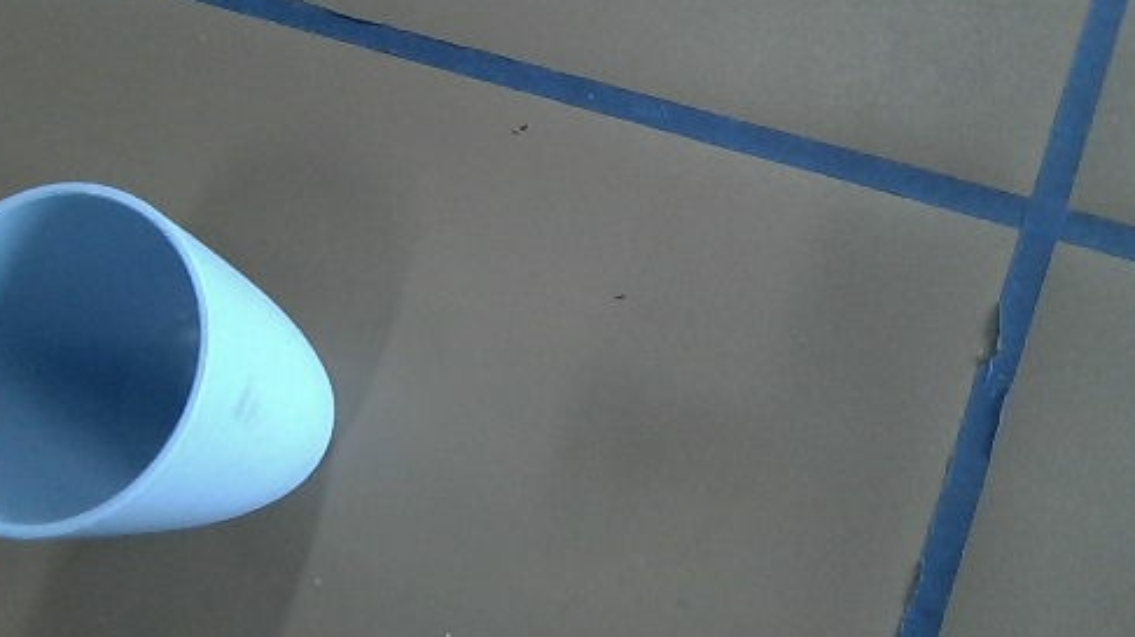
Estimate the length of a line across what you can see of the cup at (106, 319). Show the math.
True span ≈ 7.7 cm
Edges: (102, 186), (115, 533)
Span in the image = √((115 - 102)² + (533 - 186)²) = 347 px
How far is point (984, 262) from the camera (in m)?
0.311
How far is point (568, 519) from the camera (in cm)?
31.3
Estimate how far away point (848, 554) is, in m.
0.298
